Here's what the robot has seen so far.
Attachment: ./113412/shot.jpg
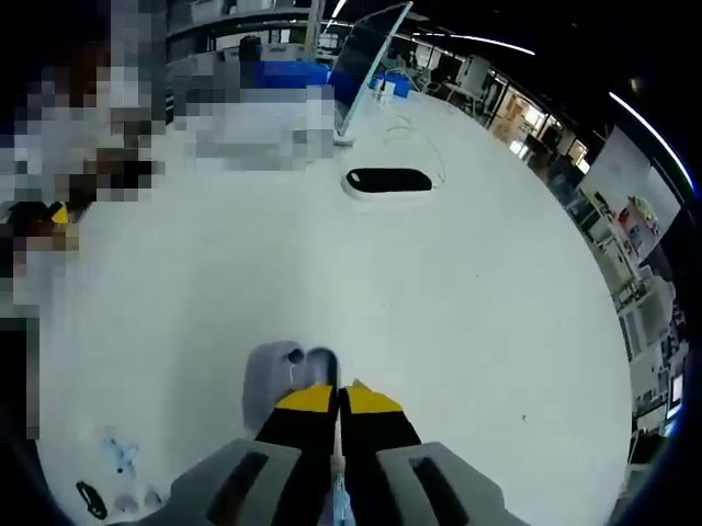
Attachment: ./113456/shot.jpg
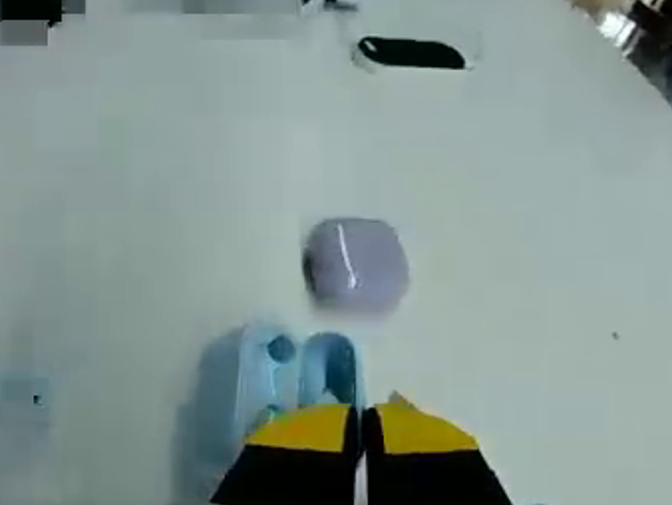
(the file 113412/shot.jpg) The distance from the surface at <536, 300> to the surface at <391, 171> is 25.6 cm.
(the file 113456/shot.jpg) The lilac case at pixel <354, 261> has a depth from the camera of 20.5 cm.
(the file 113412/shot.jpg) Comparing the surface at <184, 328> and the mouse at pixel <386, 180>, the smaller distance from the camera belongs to the surface at <184, 328>.
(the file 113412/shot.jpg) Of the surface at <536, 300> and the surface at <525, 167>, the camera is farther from the surface at <525, 167>.
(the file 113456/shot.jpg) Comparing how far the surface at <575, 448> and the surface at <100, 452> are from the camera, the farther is the surface at <575, 448>.
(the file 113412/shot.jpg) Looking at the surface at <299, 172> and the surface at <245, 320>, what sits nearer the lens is the surface at <245, 320>.
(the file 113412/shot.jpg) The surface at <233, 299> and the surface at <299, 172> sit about 18.1 cm from each other.
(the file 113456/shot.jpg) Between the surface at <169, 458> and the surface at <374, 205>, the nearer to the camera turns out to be the surface at <169, 458>.
